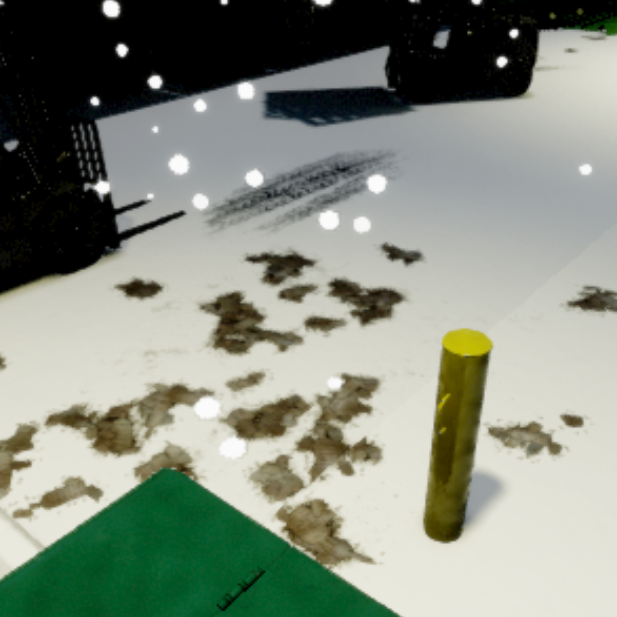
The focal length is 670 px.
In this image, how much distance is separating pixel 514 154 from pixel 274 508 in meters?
7.19

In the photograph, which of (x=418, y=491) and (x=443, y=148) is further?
(x=443, y=148)

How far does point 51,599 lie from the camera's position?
1.93 m

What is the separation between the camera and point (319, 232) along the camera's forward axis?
7276 mm

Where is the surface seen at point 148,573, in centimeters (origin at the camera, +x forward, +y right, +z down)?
(200, -49, 82)

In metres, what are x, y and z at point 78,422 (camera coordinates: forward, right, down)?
(4.56, -1.56, 0.79)

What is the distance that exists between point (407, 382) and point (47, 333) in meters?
2.97

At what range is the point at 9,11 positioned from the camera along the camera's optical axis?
5874 mm

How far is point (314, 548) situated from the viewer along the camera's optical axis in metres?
3.36

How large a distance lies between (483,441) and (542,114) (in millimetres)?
8612

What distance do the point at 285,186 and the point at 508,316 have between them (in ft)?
13.2

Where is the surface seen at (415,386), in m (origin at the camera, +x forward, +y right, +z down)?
(4.80, 0.78, 0.58)

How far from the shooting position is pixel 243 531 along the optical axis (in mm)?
2143

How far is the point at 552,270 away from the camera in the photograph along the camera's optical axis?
6.39 meters

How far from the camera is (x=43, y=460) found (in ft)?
13.9

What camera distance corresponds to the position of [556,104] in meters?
11.8

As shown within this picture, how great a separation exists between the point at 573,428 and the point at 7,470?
3.54 m

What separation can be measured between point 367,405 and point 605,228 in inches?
160

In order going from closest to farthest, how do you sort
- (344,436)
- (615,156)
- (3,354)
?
(344,436)
(3,354)
(615,156)

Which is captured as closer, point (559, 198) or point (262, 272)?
point (262, 272)

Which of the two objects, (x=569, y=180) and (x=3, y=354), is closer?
(x=3, y=354)

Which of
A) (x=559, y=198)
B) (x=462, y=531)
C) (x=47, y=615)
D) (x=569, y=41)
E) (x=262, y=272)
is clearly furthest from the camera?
(x=569, y=41)

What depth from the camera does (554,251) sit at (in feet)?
22.1
